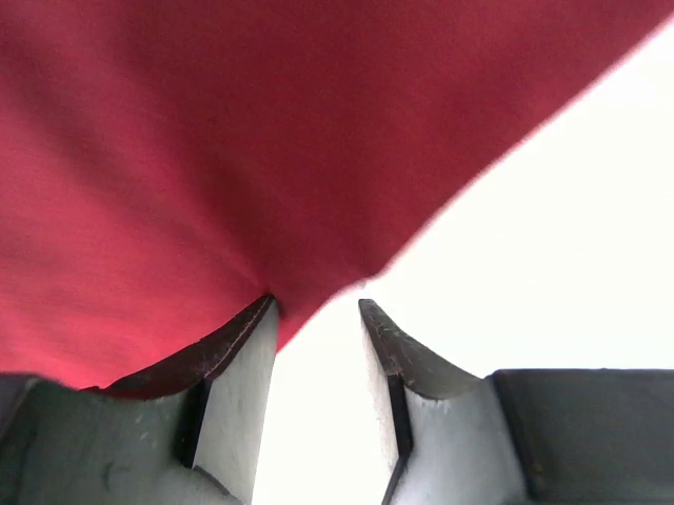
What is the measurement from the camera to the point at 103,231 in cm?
11.9

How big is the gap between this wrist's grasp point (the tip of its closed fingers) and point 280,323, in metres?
0.02

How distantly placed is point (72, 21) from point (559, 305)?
182 millimetres

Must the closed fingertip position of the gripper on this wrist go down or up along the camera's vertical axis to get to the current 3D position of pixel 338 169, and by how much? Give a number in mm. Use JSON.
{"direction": "up", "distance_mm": 40}

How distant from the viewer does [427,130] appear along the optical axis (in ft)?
0.34

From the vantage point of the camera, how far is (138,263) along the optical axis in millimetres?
129

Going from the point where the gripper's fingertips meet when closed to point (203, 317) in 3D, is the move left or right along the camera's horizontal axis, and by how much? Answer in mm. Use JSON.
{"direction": "left", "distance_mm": 41}

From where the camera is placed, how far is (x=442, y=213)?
0.12 m

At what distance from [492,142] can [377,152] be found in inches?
1.23

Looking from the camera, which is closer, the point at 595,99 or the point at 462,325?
the point at 595,99

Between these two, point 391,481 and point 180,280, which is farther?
point 180,280

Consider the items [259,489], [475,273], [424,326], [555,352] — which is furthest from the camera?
[259,489]

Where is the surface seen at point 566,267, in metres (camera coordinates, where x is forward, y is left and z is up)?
(0.152, -0.086, -0.003)

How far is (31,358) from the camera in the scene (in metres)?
0.16

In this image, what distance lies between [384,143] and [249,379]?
0.07 m

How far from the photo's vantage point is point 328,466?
27.3 centimetres

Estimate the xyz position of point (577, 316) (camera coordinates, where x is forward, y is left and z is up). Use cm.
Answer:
(17.5, -10.5, -2.5)

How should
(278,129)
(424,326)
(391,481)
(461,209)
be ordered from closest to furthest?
1. (391,481)
2. (278,129)
3. (461,209)
4. (424,326)

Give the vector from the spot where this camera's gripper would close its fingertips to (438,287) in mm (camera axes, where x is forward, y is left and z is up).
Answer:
(3, -44, 6)

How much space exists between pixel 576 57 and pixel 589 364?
169 mm

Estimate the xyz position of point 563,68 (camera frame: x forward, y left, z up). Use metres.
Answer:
(0.096, -0.055, 0.045)

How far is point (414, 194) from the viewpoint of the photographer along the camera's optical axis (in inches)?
4.61

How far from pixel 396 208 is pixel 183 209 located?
0.06 m

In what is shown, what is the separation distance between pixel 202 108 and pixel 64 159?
0.129ft

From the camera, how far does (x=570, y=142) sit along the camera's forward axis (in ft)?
0.37

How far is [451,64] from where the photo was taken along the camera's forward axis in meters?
0.09

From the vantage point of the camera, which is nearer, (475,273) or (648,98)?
(648,98)
